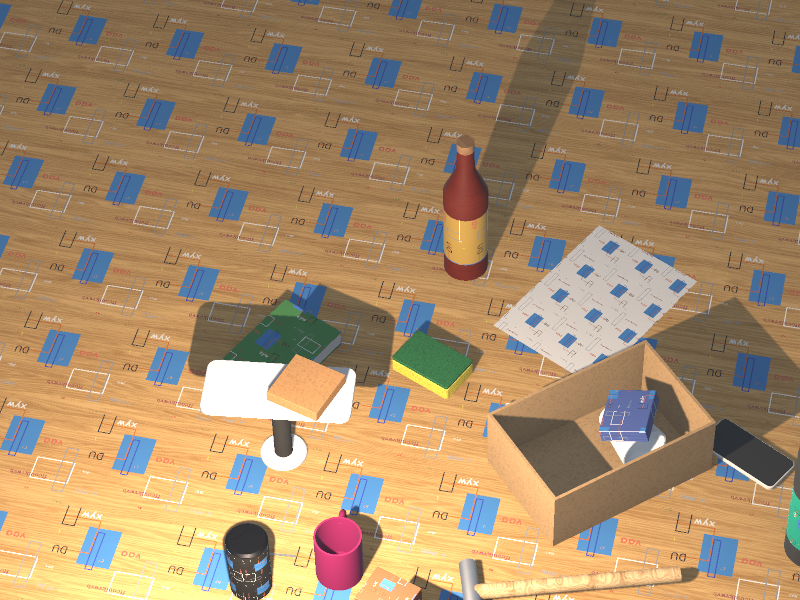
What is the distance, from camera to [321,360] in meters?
4.318

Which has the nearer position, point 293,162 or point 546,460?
point 546,460

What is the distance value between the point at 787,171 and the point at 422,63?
2.334 feet

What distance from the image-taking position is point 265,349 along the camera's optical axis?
4304 millimetres

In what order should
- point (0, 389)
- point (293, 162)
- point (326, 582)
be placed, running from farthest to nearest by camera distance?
1. point (293, 162)
2. point (0, 389)
3. point (326, 582)

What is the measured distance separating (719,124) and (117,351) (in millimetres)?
1177

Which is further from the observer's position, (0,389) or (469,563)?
(0,389)

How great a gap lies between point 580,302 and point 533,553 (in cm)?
53.2

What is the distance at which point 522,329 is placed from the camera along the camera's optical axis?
171.62 inches

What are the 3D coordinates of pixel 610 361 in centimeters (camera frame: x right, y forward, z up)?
(34.0, 416.1, -9.9)

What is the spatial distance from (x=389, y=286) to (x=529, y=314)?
0.248 meters

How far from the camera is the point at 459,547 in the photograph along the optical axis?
4.063m

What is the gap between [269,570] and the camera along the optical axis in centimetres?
397.8

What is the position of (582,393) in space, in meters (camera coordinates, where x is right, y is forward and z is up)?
(0.296, 4.181, -0.152)

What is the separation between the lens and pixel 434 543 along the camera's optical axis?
4.070m

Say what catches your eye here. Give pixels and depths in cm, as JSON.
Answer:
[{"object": "phone", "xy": [750, 455], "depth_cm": 416.2}, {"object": "sponge", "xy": [432, 364], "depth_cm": 427.0}]

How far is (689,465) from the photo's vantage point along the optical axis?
411.2cm

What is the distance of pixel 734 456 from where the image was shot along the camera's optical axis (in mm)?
4161
